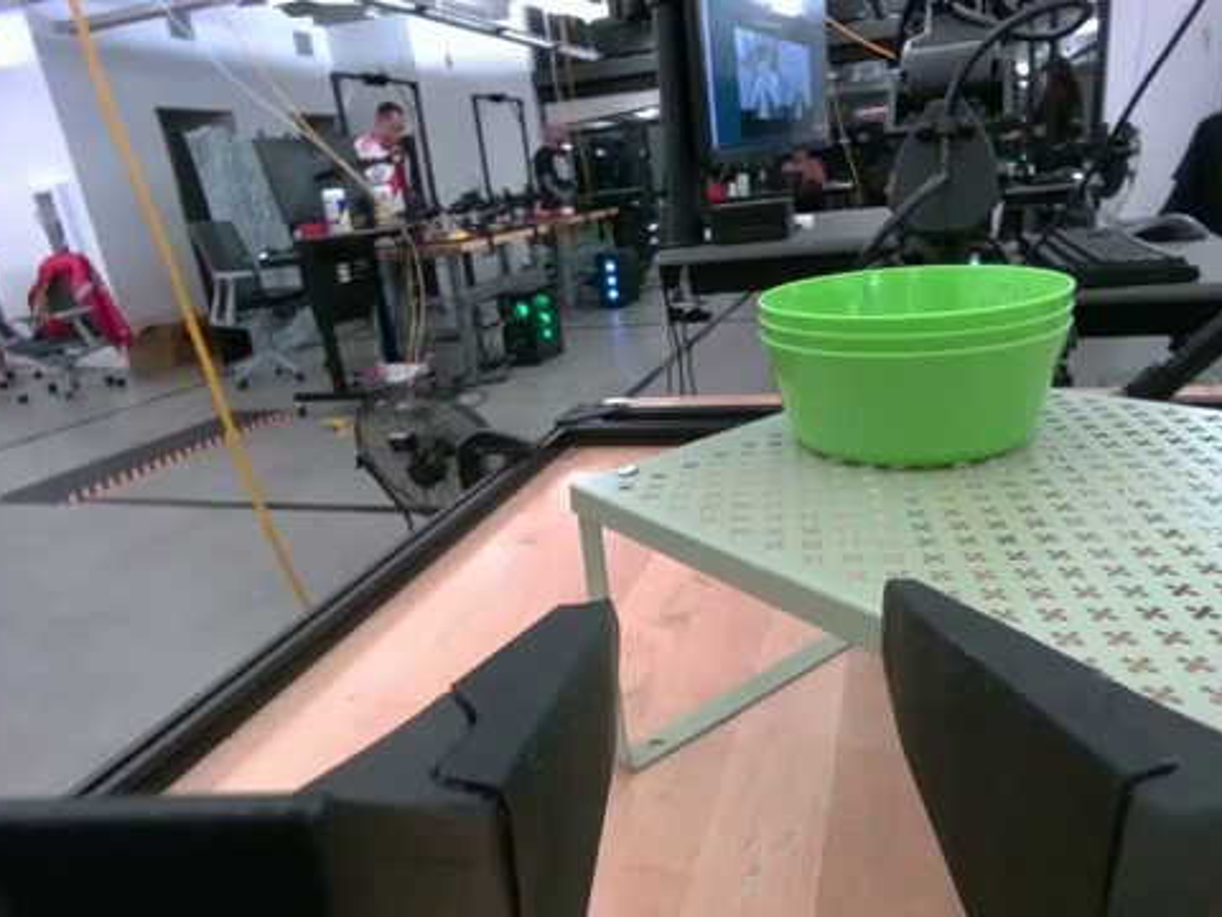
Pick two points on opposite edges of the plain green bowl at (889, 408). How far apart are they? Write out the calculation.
Actual size ≈ 9.3 cm
Opposite edges: (785, 407), (1045, 393)
Size in the image = √((1045 − 785)² + (407 − 393)²) = 260 px
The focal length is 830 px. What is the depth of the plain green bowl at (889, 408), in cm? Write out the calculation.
Depth = focal length × actual size ÷ size in the image = 830 × 9.3 ÷ 260 = 29.7 cm
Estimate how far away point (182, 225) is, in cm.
501.9
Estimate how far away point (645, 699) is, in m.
0.407
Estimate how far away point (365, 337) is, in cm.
444.7
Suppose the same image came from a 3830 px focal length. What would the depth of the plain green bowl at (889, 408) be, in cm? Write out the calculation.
Depth = focal length × actual size ÷ size in the image = 3830 × 9.3 ÷ 260 = 137.0 cm
